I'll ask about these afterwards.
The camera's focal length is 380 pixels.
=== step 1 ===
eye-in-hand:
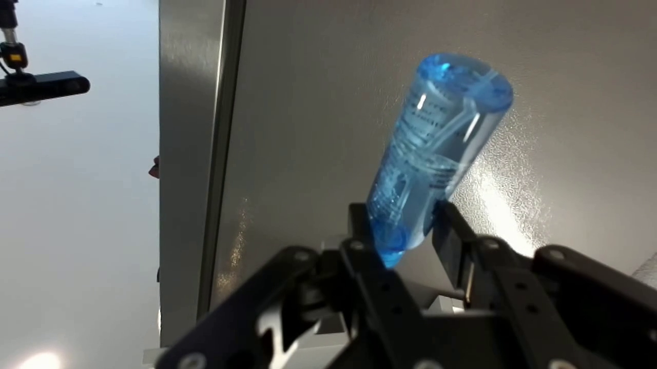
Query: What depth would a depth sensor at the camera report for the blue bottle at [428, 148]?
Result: 0.13 metres
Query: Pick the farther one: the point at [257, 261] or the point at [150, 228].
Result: the point at [150, 228]
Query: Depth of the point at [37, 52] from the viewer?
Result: 2.69 metres
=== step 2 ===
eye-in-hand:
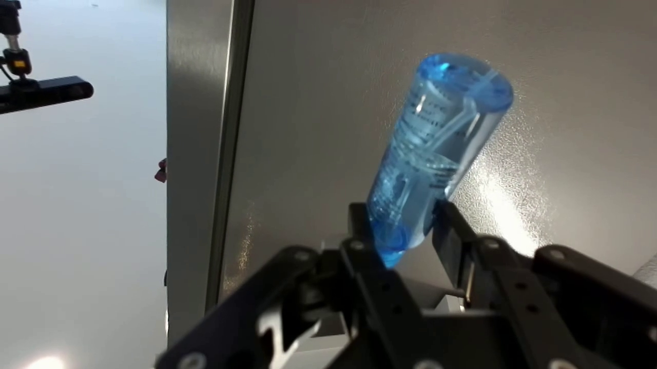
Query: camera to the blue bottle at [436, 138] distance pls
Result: 0.13 metres
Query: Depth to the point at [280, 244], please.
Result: 0.54 metres
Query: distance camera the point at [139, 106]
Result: 2.64 metres
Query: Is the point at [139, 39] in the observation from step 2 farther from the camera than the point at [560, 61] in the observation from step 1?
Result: yep
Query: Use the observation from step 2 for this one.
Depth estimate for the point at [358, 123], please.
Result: 0.43 metres
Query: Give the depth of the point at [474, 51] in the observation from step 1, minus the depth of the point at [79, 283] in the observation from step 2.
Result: -1.47 metres
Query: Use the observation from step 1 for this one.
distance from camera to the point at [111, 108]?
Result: 2.55 metres
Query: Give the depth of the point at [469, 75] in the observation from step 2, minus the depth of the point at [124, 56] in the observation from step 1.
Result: -2.77 metres
